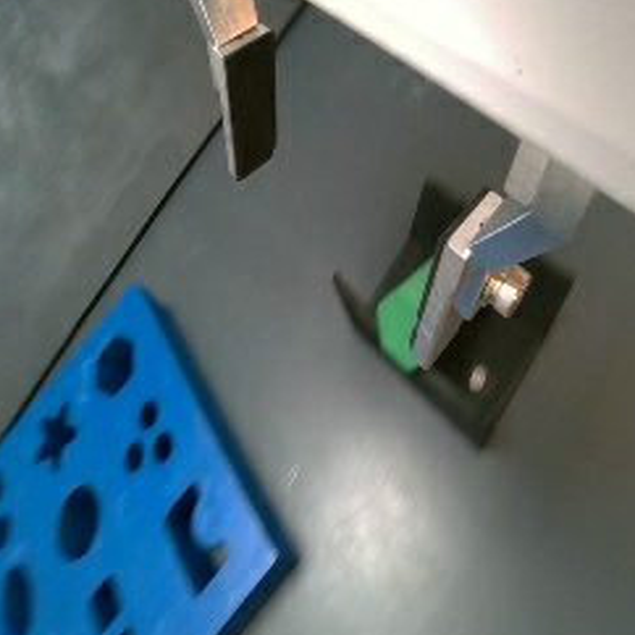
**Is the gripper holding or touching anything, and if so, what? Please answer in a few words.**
Possibly touching a green piece

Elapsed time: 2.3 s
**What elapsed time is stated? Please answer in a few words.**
2.3 seconds

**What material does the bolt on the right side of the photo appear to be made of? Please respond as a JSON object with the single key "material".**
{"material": "metal"}

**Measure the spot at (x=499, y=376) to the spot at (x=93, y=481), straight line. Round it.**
about 32 centimeters

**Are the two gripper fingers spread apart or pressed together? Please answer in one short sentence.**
The two gripper fingers are spread apart.

